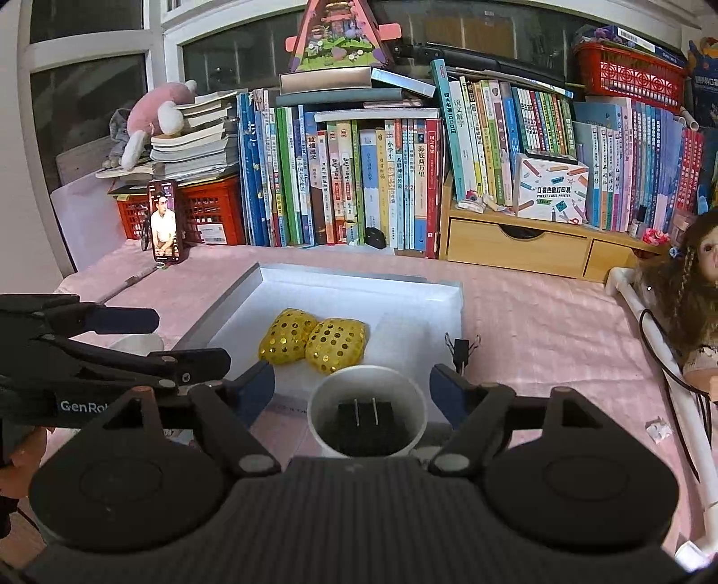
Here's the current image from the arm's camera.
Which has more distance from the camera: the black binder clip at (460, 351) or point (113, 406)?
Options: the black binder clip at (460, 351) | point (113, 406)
the black binder clip at (460, 351)
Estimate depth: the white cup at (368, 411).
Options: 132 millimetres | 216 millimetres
216 millimetres
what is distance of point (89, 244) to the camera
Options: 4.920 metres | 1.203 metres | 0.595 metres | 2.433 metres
0.595 metres
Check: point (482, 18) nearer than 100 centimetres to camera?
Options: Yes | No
Yes
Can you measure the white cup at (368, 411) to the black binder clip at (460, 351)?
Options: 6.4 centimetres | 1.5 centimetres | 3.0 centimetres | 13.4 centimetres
13.4 centimetres
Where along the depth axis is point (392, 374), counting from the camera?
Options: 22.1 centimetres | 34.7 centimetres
22.1 centimetres
